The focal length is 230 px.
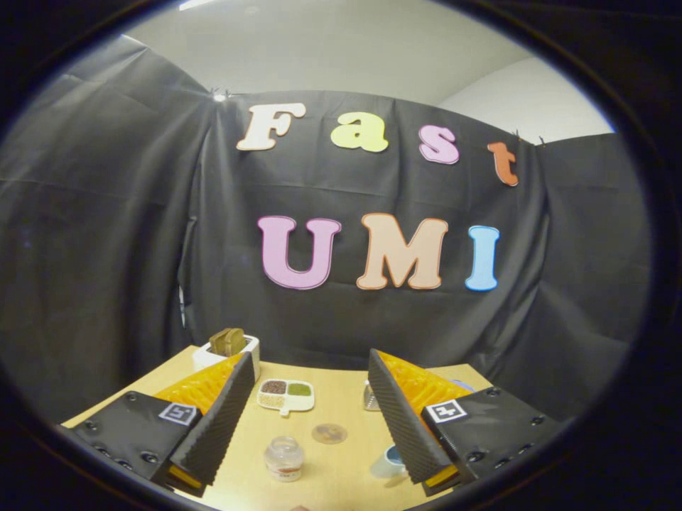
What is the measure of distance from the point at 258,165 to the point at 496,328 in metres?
1.304

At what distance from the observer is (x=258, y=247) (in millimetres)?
841

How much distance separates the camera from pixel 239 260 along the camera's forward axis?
837 mm

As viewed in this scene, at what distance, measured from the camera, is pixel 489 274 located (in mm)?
853

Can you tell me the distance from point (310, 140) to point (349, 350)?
981 mm

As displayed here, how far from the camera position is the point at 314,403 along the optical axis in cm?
50.7

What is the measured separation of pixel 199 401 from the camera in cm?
6.7

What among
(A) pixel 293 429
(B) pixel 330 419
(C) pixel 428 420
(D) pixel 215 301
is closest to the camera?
(C) pixel 428 420

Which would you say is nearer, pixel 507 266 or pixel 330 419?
pixel 330 419

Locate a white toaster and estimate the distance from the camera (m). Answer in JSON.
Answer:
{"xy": [208, 360], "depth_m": 0.426}

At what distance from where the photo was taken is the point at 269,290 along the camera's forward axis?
0.844 metres

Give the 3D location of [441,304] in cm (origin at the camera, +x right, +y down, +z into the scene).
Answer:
(40.7, 22.0, 85.5)

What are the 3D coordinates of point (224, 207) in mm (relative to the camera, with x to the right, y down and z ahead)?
(-460, -225, 828)

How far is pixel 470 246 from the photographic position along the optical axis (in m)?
0.858

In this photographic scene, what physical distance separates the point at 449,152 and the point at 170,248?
4.118 ft

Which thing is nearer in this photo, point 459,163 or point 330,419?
point 330,419

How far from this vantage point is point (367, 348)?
0.852 metres

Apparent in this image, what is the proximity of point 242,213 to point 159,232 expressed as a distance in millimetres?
347
